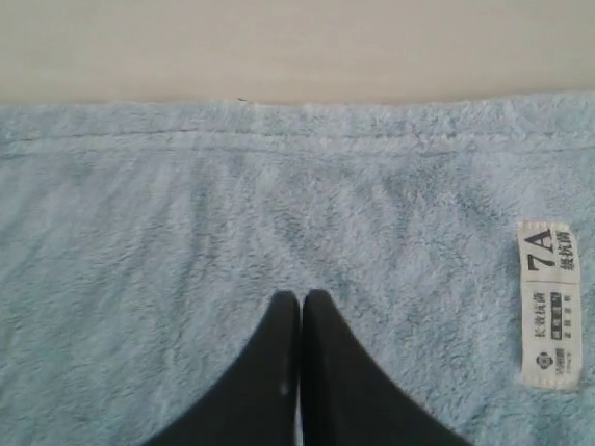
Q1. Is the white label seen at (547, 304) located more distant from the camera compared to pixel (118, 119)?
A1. nope

